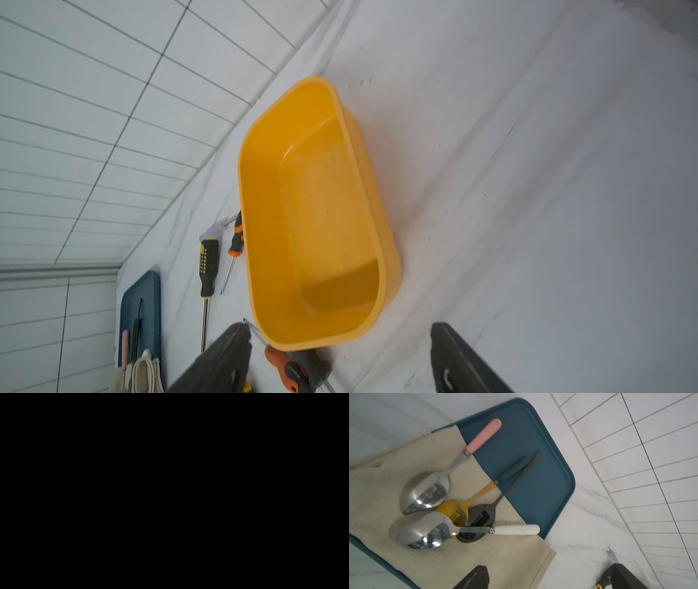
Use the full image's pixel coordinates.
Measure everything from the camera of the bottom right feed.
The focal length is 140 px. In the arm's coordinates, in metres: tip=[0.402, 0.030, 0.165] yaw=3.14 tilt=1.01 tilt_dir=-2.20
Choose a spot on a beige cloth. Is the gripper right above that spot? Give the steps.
Beige cloth: at (388, 474)
Going straight down, the gripper lands at: (470, 550)
Error right in the picture: about -0.097 m
Error up in the picture: about 0.082 m
Picture right, in the arm's axes = (cos(yaw), sin(yaw)) = (cos(3.14), sin(3.14)) = (-1.000, 0.002)
Picture up, in the arm's axes = (-sin(yaw), cos(yaw)) = (-0.002, -1.000)
Move = error right * picture right + error up * picture up = -0.097 * (-1.000, 0.002) + 0.082 * (-0.002, -1.000) = (0.097, -0.082) m
New position = tip + move = (0.402, 0.030) + (0.097, -0.082) = (0.499, -0.052) m
Distance to move = sqrt(0.097^2 + (-0.082)^2) = 0.127 m
Lined up (within 0.02 m)? 0.127 >= 0.02, so no
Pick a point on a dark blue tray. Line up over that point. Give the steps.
Dark blue tray: at (550, 484)
Going straight down, the gripper lands at: (470, 550)
Error right in the picture: about 0.164 m
Error up in the picture: about 0.125 m
Picture right, in the arm's axes = (cos(yaw), sin(yaw)) = (cos(3.14), sin(3.14)) = (-1.000, 0.002)
Picture up, in the arm's axes = (-sin(yaw), cos(yaw)) = (-0.002, -1.000)
Move = error right * picture right + error up * picture up = 0.164 * (-1.000, 0.002) + 0.125 * (-0.002, -1.000) = (-0.164, -0.125) m
New position = tip + move = (0.402, 0.030) + (-0.164, -0.125) = (0.238, -0.095) m
Distance to move = sqrt((-0.164)^2 + (-0.125)^2) = 0.206 m
Already lined up (within 0.02 m)? 0.206 >= 0.02, so no
